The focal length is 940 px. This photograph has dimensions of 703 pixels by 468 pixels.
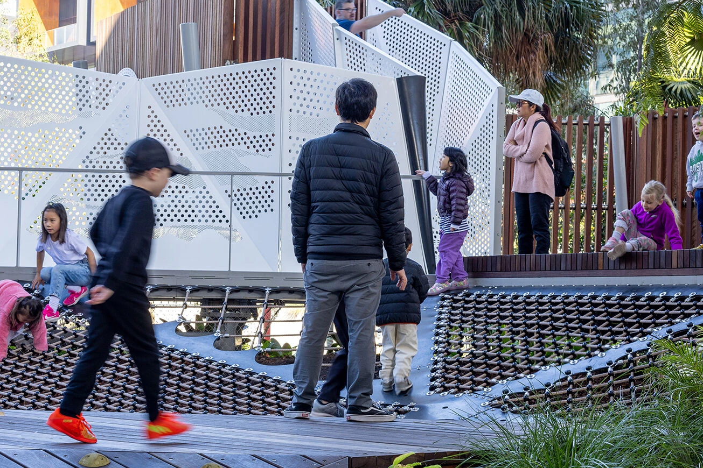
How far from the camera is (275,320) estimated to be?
30.5 ft

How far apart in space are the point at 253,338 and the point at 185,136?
4.14 meters

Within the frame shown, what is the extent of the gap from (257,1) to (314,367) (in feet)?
39.9

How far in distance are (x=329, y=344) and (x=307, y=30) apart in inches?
336

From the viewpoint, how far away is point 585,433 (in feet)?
11.7

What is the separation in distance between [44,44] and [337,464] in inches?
1457

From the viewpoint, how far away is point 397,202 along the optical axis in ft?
15.4

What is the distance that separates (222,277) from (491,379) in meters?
3.95

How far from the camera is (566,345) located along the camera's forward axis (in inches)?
287

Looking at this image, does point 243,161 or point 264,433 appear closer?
point 264,433

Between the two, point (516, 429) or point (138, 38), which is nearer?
point (516, 429)

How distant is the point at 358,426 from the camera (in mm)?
4565

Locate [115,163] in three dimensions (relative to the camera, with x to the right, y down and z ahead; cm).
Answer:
(-304, -91, 1194)

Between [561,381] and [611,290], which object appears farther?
[611,290]

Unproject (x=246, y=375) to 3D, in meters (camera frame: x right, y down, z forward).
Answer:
(-0.88, 1.18, 7.80)

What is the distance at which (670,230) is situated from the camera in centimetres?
900

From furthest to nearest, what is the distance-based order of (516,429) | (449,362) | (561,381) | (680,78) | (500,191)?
(500,191), (449,362), (561,381), (516,429), (680,78)

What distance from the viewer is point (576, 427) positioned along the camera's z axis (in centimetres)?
349

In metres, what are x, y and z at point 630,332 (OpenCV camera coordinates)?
(2.09, 0.74, 7.16)

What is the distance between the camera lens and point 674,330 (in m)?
6.72

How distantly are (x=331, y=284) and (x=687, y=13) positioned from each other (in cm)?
209

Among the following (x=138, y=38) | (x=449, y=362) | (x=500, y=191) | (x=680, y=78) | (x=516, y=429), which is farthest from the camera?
(x=138, y=38)

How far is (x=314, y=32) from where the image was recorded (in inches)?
617
